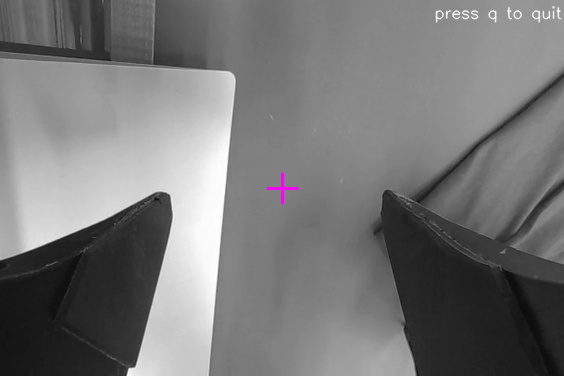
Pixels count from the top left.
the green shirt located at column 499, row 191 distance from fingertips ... 24 cm
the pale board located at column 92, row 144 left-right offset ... Left: 9 cm
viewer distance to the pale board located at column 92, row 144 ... 18 cm
